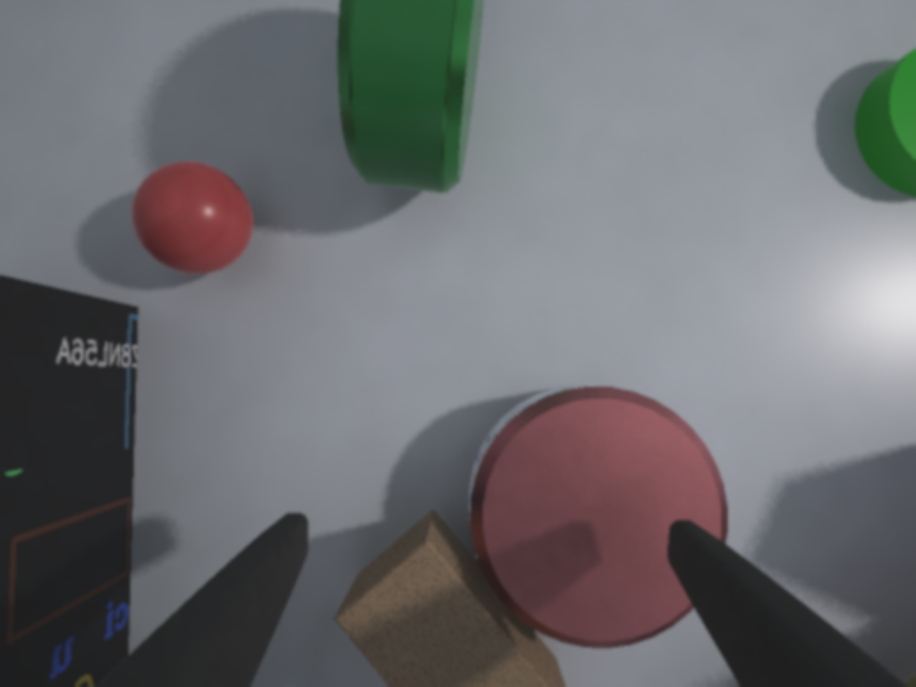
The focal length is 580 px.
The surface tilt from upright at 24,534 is 0°.
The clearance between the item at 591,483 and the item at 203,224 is 11.2 centimeters.
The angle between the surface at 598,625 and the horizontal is 0°.
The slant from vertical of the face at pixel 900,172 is 0°.
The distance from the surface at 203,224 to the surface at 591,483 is 15.4 centimeters.
